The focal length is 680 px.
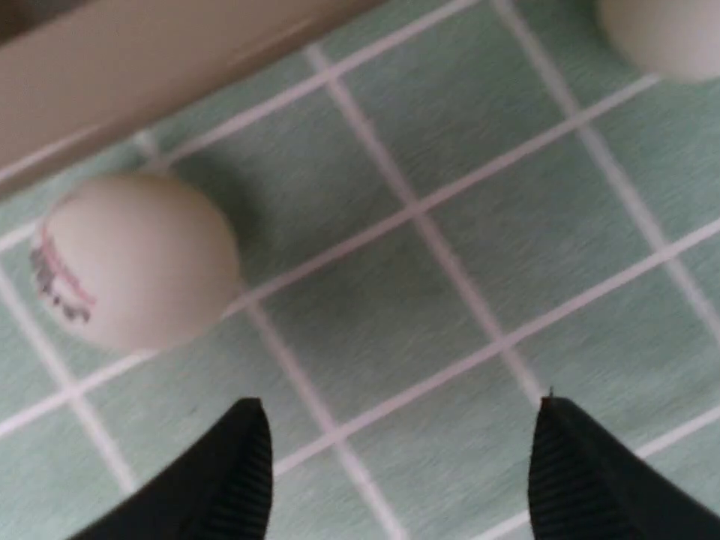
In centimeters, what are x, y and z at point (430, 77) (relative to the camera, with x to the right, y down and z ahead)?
(1.8, -4.8, 17.0)

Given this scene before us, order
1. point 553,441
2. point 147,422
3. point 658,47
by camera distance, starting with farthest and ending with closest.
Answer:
point 147,422 > point 658,47 > point 553,441

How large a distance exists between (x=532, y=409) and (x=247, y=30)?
0.118 metres

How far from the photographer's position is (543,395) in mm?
163

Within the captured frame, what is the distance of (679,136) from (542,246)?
4.5 cm

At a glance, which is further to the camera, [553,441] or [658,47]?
[658,47]

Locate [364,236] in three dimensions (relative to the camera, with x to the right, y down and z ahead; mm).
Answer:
(1, -8, 166)

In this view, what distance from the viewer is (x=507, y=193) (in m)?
0.167

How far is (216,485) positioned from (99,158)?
0.105 metres

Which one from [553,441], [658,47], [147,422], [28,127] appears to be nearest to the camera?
[28,127]

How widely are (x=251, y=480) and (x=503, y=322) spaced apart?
0.268 feet

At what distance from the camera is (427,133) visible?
168mm

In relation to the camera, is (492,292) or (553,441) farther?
(492,292)

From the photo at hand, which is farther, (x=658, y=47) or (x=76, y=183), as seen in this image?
(x=76, y=183)

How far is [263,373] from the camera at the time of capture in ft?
0.534

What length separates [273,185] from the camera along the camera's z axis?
0.167 meters

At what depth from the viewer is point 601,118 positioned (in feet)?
0.554

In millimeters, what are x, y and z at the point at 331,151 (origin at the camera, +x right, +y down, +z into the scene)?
(-7, -29, 168)

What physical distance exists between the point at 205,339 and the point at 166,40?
0.097 metres

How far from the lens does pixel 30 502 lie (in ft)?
0.525

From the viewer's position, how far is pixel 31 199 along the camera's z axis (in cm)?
16.6

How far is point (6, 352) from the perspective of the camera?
163mm
